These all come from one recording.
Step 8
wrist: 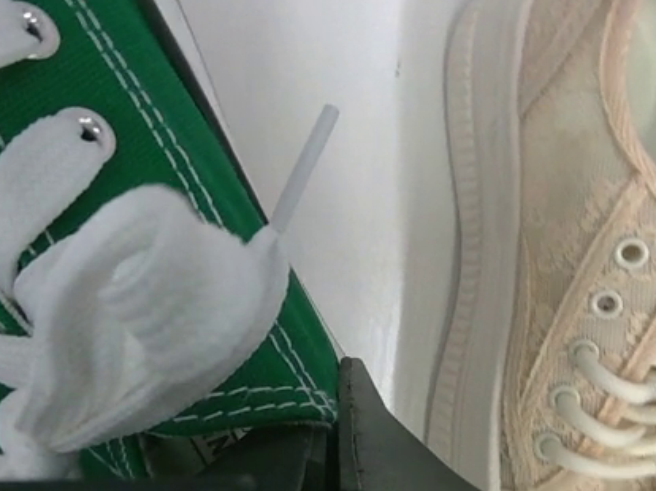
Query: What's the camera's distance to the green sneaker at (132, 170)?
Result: Somewhere near 10.2 centimetres.
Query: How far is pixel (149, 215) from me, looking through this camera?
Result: Approximately 8.3 centimetres.
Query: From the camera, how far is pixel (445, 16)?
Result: I'd say 24.0 centimetres.
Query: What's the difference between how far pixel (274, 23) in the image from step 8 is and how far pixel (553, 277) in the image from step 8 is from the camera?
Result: The gap is 4.4 centimetres.
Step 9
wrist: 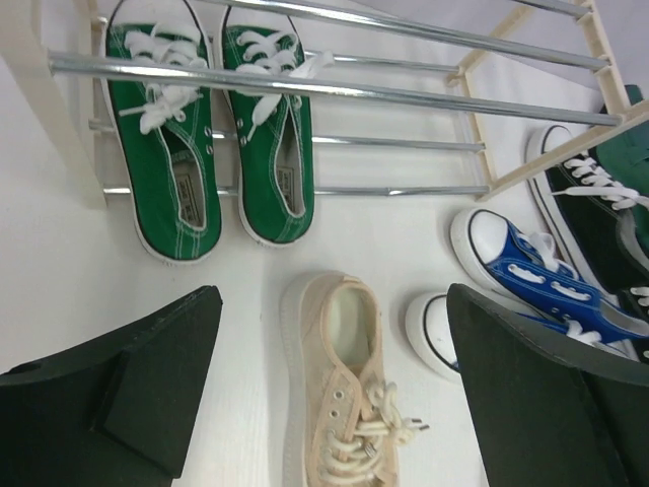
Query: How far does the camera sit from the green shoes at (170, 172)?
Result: 29.7 centimetres, roughly.
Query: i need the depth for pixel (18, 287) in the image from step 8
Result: The camera is 10.3 centimetres from pixel (18, 287) in the image from step 8.
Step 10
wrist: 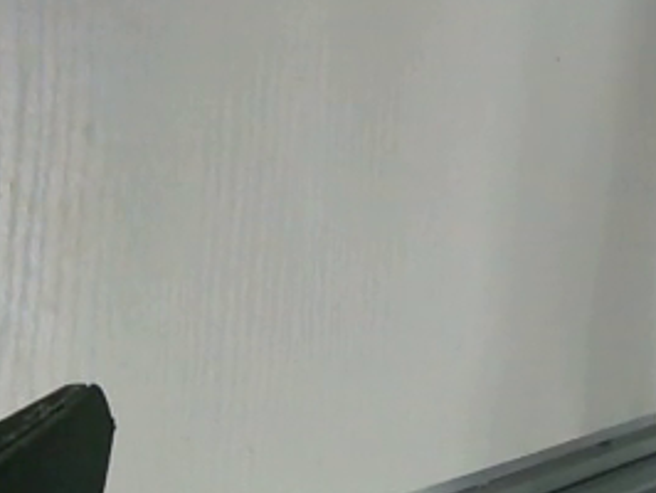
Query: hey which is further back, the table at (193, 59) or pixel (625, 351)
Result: That would be pixel (625, 351).
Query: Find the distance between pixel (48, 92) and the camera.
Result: 25.7 centimetres from the camera.
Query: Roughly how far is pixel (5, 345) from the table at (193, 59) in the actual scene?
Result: Around 9.6 centimetres.
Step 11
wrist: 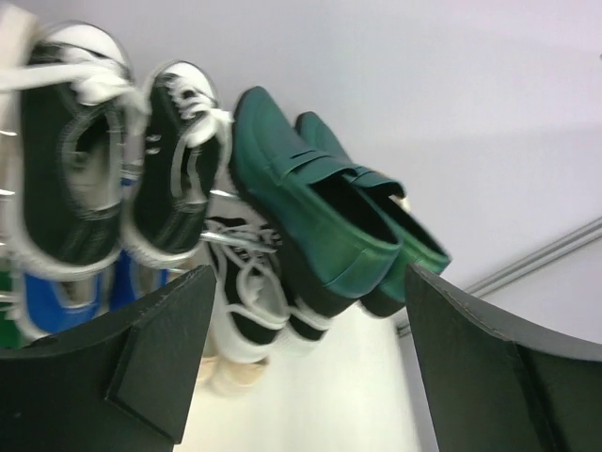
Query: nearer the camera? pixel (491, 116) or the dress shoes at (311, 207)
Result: The dress shoes at (311, 207) is nearer the lens.
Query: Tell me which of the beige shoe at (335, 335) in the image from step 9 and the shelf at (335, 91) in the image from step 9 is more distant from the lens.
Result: I'd go with the beige shoe.
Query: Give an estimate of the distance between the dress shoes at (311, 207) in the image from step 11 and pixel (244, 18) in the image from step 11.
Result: It comes to 28.7 centimetres.
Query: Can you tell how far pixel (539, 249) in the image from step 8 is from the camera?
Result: Somewhere near 18.6 centimetres.
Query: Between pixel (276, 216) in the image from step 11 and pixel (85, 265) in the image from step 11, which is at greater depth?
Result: Pixel (276, 216) in the image from step 11, it's more distant.
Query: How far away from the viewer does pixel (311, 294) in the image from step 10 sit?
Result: I'd say 32.9 centimetres.
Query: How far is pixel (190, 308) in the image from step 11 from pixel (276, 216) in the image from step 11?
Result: roughly 26.7 centimetres
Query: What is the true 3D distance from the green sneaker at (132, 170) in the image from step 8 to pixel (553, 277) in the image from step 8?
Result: Straight line: 12.8 centimetres.
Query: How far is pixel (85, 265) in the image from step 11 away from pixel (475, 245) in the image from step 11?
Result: Best guess: 81.3 centimetres.
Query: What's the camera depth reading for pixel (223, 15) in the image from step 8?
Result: Pixel (223, 15) in the image from step 8 sits about 22.1 centimetres away.
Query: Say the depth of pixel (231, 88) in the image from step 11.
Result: Roughly 53.4 centimetres from the viewpoint.
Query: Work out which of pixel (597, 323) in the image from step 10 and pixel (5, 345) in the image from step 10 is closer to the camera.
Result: pixel (5, 345) in the image from step 10
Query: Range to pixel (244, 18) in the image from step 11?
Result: The camera is 47.0 centimetres from pixel (244, 18) in the image from step 11.
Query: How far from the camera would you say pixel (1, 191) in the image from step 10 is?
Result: 25.4 centimetres or so.
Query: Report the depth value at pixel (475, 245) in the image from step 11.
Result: I'd estimate 84.5 centimetres.
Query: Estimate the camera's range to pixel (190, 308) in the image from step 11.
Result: Depth: 12.0 centimetres.
